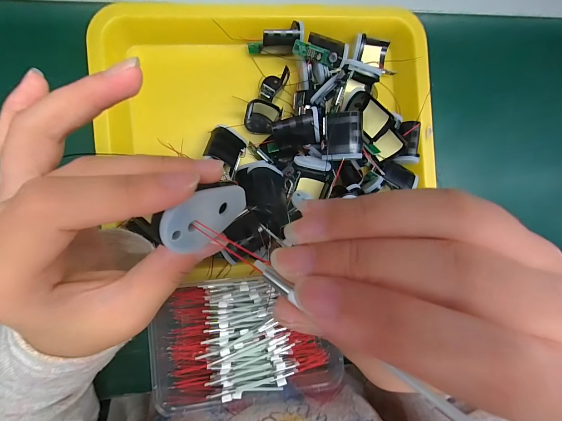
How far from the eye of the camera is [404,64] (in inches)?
11.96

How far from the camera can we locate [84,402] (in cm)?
24.0

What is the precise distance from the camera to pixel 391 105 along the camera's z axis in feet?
1.049

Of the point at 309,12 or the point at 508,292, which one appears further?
the point at 309,12

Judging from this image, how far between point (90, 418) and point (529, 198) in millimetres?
532

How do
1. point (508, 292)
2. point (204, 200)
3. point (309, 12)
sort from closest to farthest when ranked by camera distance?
point (508, 292) → point (204, 200) → point (309, 12)

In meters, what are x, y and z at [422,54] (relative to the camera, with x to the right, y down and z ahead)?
(0.147, -0.164, 0.293)

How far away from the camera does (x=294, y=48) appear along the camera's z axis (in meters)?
0.267

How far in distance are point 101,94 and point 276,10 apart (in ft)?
0.823

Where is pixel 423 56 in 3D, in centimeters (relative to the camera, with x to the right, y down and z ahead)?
(14.8, -16.2, 29.3)

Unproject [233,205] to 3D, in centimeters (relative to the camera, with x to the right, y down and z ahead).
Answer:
(-1.9, -0.2, 11.0)

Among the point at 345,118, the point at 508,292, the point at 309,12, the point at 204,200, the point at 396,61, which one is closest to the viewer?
the point at 508,292

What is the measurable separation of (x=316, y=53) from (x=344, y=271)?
0.844 feet

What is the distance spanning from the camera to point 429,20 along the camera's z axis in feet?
1.094

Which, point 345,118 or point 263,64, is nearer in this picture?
point 345,118

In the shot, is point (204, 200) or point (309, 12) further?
point (309, 12)

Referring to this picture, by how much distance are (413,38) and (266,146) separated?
19.1cm

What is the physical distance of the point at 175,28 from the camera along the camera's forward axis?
0.262 metres

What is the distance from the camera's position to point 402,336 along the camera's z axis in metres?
0.059

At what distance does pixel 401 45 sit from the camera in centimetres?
30.2

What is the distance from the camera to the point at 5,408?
158mm

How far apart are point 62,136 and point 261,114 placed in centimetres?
21.3
